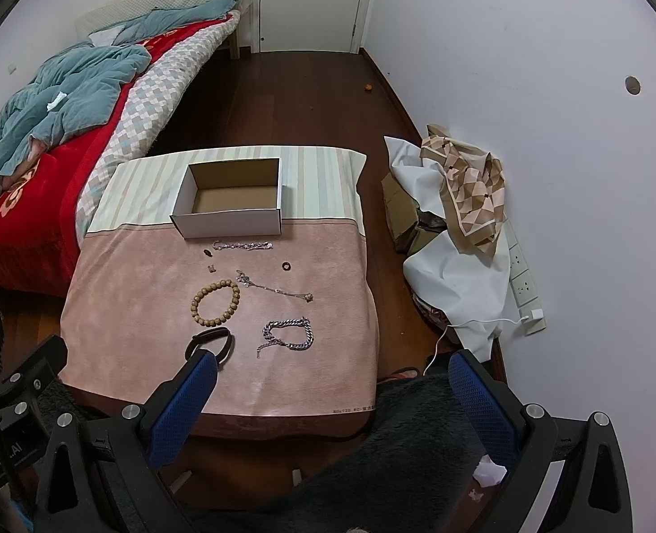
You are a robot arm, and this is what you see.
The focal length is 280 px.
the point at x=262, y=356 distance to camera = 0.367 metres
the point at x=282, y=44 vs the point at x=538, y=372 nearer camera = The point at x=538, y=372
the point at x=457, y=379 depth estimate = 0.096 metres
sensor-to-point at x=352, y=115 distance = 1.374 metres
